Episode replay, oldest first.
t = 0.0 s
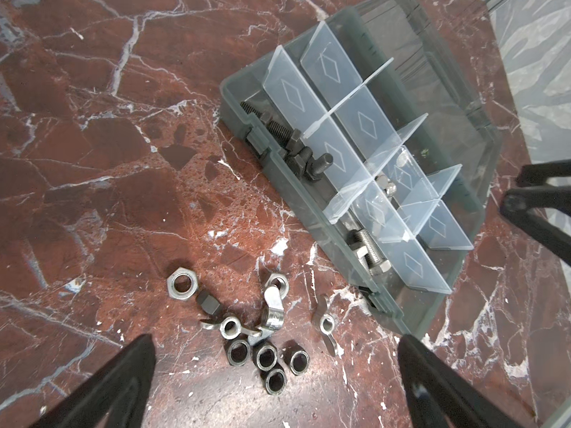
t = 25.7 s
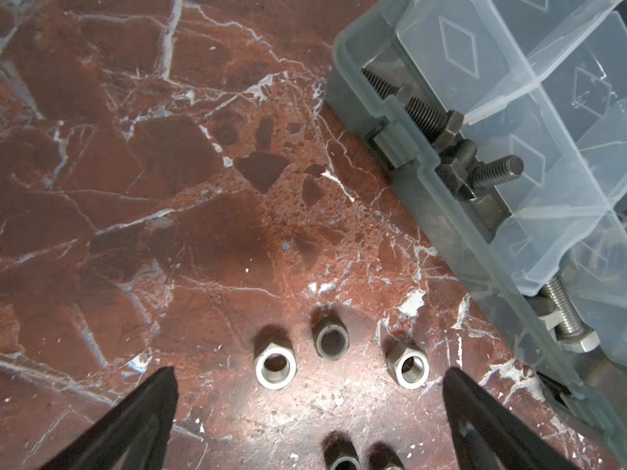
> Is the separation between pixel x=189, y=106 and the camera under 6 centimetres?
no
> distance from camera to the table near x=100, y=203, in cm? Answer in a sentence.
In camera coordinates, the table near x=100, y=203 has a depth of 14.7 centimetres.
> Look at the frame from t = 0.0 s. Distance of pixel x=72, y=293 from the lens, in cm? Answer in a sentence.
Relative to the camera, pixel x=72, y=293 sits at a depth of 18.0 centimetres.
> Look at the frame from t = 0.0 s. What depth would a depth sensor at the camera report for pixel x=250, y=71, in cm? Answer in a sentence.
The camera sees pixel x=250, y=71 at a depth of 21.9 centimetres.
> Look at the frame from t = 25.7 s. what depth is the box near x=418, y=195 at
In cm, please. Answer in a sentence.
The camera is separated from the box near x=418, y=195 by 14.7 centimetres.
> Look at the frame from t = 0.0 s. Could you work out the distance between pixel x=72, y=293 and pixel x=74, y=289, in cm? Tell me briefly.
Straight-line distance, pixel x=72, y=293 to pixel x=74, y=289: 0.2 centimetres.
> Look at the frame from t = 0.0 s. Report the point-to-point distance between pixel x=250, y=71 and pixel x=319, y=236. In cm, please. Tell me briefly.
Straight-line distance, pixel x=250, y=71 to pixel x=319, y=236: 16.2 centimetres.
